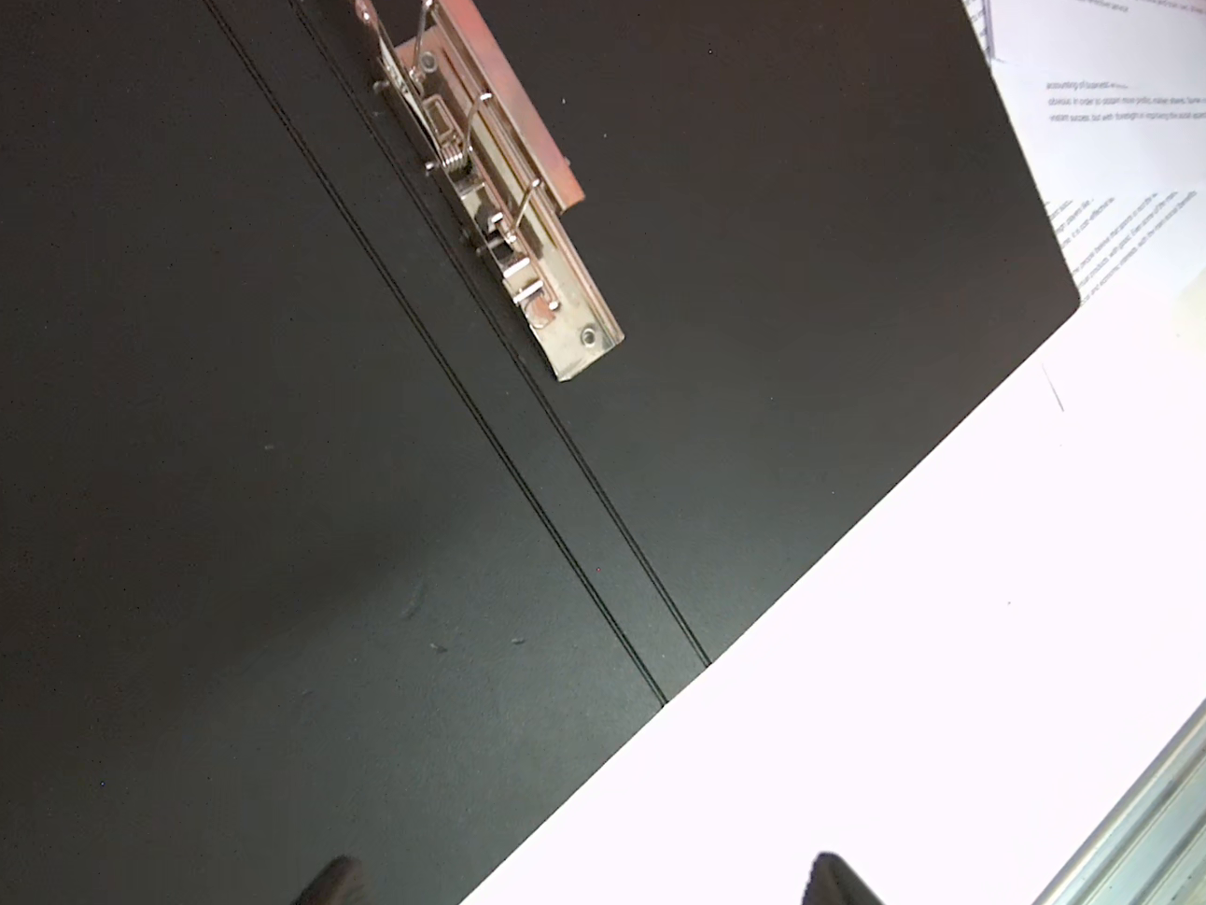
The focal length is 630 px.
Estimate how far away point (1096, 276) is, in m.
0.284
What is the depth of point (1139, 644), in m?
0.301
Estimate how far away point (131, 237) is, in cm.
16.4
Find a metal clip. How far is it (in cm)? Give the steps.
Pixel: (498, 162)
Edges: (450, 192), (549, 134)
Span in pixels = sqrt((549 - 450)^2 + (192 - 134)^2) = 115 px
Actual span: about 3.4 cm
Depth = focal length * actual span / span in pixels = 630 * 3.4 / 115 = 18.6 cm
